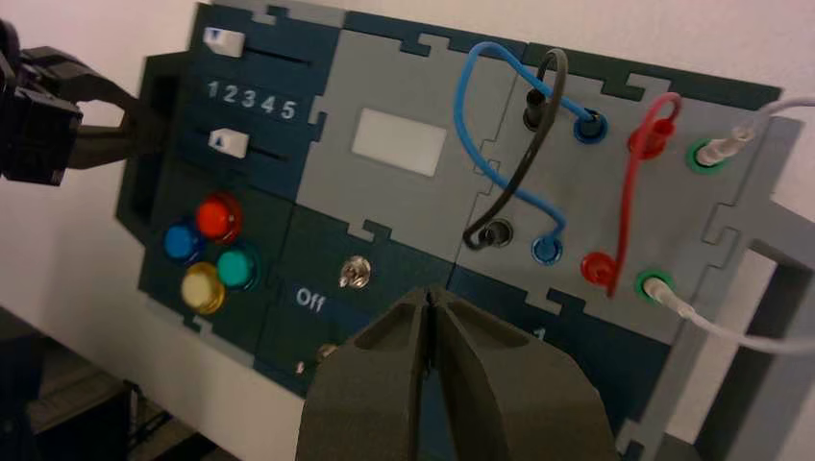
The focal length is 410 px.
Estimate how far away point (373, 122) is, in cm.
21.5
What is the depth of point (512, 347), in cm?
8.8
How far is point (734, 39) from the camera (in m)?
0.22
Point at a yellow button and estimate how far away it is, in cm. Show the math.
Position in the image: (202, 287)
Edge pixels: (191, 265), (211, 312)
Size in pixels = √((211 - 191)² + (312 - 265)²) = 51 px
True size ≈ 3.2 cm
Distance from the camera = focal length · true size / size in pixels = 410 · 3.2 / 51 = 25.7 cm
